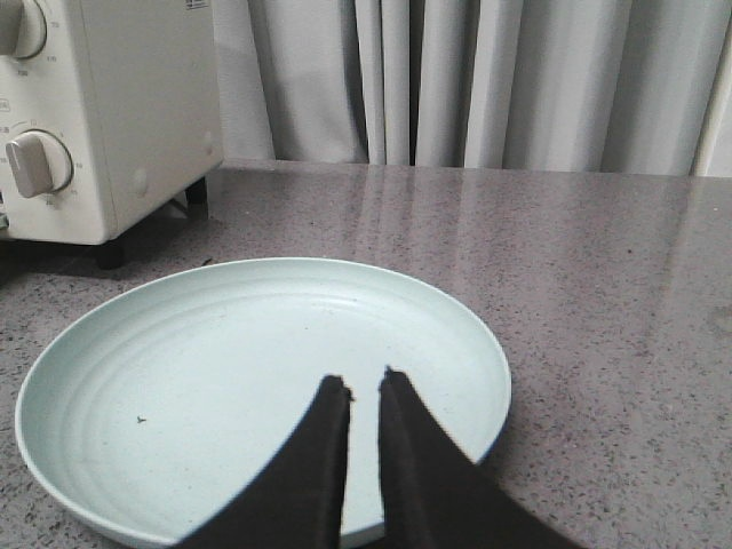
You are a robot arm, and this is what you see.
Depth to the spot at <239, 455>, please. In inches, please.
roughly 8.7in
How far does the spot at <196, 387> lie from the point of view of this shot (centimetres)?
roughly 26.1cm
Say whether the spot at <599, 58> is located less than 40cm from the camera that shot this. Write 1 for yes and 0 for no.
0
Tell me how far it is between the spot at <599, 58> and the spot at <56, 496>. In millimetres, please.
roughly 637mm
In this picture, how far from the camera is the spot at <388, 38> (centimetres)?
roughly 61.0cm
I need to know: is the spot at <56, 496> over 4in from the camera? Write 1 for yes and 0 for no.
1
